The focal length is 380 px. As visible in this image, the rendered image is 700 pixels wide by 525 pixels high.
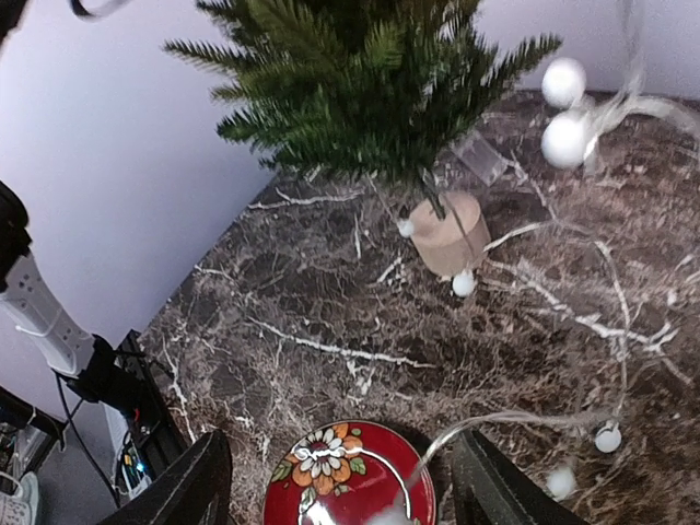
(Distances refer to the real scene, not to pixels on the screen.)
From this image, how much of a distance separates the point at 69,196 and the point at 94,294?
7.76 inches

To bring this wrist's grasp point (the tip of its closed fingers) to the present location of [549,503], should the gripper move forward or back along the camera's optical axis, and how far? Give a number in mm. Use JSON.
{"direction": "back", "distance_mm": 39}

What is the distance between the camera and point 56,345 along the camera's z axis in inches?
13.87

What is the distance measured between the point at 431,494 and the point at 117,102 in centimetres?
75.0

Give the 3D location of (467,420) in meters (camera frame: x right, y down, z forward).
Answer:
(0.101, 0.125, 0.268)

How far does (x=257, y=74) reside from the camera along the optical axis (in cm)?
19.4

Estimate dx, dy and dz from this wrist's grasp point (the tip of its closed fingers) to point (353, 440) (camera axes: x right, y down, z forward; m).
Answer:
(0.012, 0.099, 0.203)

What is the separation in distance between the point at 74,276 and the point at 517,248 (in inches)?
28.56

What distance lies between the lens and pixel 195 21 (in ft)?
2.013

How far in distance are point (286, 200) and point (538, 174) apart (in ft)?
1.409

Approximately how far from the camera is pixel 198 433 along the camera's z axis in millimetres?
406

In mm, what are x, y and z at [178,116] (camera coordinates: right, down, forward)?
(-317, -289, 654)

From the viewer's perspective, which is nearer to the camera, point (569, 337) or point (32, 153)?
point (569, 337)

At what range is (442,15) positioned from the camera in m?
0.196

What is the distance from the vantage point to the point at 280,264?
0.543 metres

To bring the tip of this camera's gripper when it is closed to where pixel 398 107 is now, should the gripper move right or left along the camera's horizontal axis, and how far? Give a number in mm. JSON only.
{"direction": "right", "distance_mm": 34}

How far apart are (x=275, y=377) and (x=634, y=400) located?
1.162 ft

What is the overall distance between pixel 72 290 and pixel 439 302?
2.142 feet

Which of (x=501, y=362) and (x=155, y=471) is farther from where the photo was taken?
(x=155, y=471)

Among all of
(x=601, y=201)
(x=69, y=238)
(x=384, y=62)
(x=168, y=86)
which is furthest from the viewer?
(x=168, y=86)

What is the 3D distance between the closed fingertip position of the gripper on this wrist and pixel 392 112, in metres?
0.180

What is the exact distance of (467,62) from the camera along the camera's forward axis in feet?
0.651

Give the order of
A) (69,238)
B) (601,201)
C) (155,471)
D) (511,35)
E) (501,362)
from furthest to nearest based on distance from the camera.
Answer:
(69,238) > (511,35) > (155,471) > (601,201) > (501,362)

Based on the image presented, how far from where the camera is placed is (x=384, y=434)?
0.916ft

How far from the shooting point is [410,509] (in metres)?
0.233

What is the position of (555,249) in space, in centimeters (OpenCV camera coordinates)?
(20.7, -1.3, 32.0)

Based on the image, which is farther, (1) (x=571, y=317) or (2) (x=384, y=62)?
(1) (x=571, y=317)
